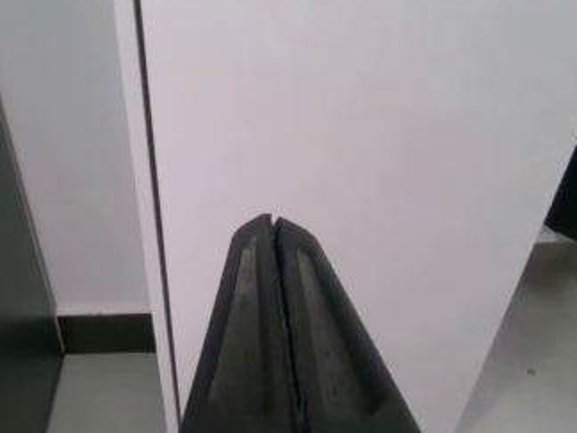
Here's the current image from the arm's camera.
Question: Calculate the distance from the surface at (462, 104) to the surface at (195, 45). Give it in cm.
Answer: The direct distance between the surface at (462, 104) and the surface at (195, 45) works out to 14.0 cm.

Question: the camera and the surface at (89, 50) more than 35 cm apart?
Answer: Yes

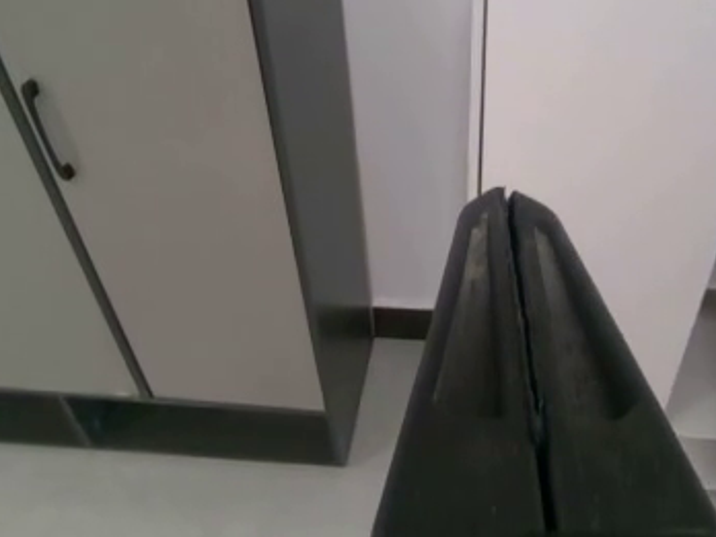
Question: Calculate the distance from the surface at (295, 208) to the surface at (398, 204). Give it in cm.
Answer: The direct distance between the surface at (295, 208) and the surface at (398, 204) works out to 33.1 cm.

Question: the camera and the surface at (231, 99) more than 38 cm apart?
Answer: Yes

